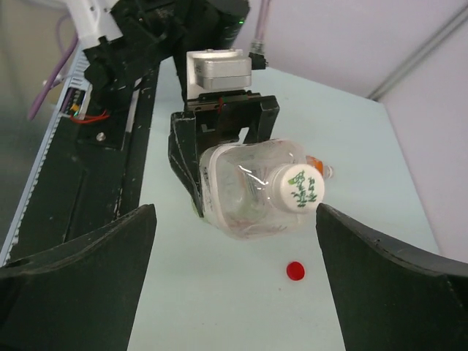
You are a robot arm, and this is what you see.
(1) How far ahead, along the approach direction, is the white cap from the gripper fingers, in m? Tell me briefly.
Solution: 0.019 meters more.
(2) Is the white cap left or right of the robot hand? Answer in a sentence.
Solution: I'd say right.
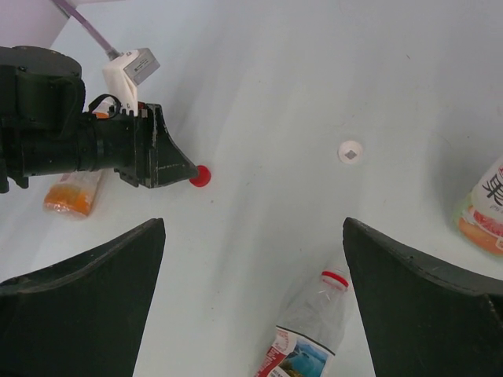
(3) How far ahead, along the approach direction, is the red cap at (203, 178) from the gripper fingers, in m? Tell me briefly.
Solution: 0.219 meters more.
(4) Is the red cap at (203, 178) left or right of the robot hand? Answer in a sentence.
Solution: I'd say left.
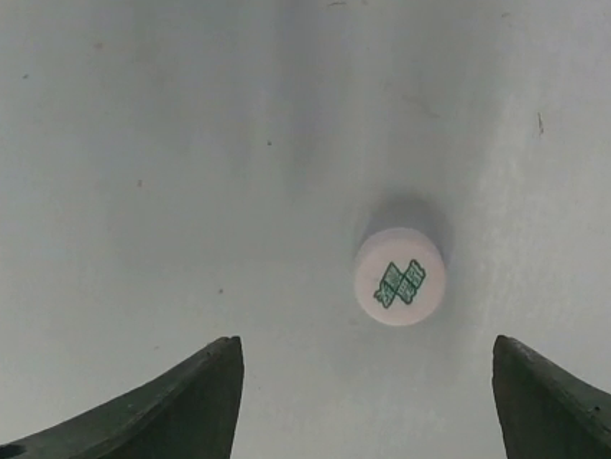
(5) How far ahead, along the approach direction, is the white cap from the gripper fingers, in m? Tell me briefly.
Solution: 0.034 meters more.
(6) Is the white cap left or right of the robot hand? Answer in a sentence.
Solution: I'd say right.
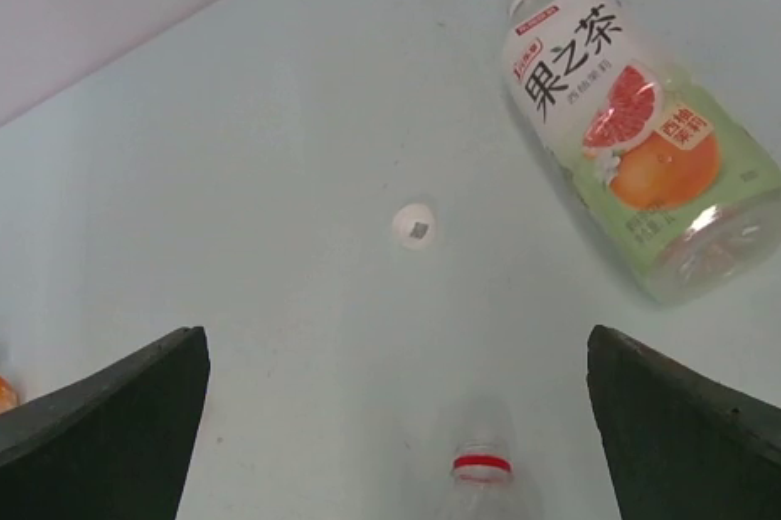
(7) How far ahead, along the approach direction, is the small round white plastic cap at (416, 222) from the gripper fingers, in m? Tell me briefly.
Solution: 0.228 meters more.
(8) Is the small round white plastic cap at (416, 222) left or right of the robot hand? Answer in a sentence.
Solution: I'd say right.
